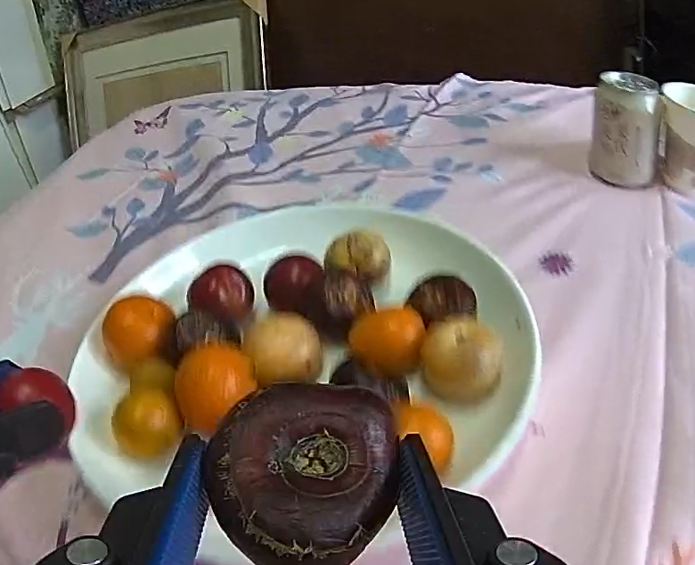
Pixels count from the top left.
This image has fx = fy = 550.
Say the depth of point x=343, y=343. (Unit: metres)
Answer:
0.31
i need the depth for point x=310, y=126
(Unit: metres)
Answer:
0.61
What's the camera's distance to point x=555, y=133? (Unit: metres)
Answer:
0.53
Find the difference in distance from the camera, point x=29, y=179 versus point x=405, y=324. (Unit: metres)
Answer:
1.14
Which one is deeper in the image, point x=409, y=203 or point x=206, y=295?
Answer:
point x=409, y=203
